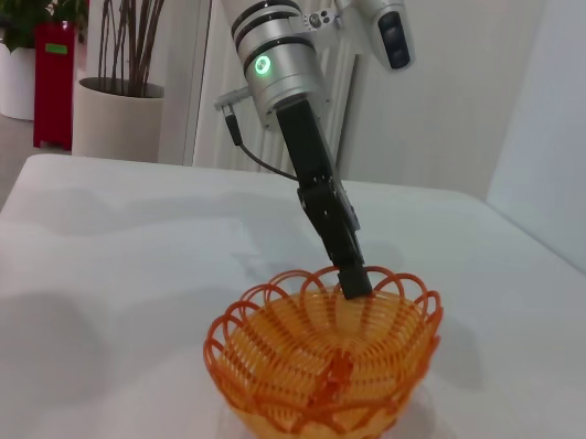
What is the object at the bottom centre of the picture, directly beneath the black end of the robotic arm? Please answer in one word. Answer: Basket
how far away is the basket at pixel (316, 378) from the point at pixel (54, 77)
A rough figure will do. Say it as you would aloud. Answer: three hundred twenty-two centimetres
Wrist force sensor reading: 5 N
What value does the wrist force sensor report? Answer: The wrist force sensor reports 5 N.
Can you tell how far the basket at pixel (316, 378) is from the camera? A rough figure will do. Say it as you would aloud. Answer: forty-one centimetres
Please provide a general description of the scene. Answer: A robotic arm with a silver body and a black end piece reaches down into an orange woven basket on a white surface. A red item lies inside the basket. Large pots holding plants and a red object stand in the background at the upper left.
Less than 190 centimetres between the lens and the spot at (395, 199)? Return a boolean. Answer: true
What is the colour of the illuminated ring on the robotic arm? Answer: The illuminated ring is green.
